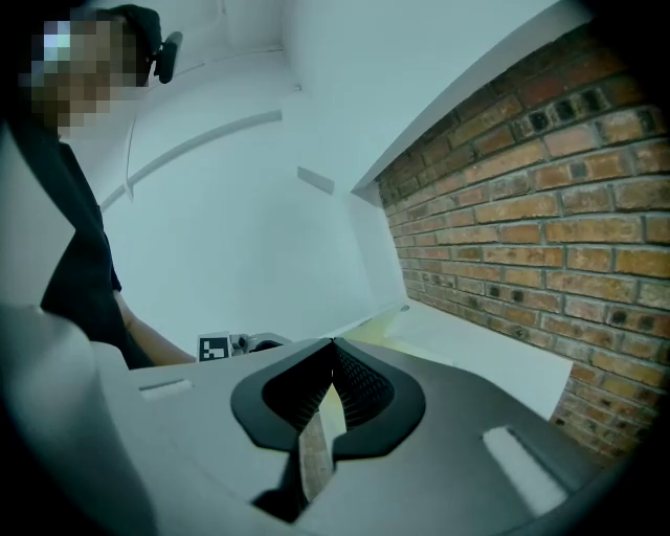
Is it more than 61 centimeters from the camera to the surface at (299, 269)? Yes
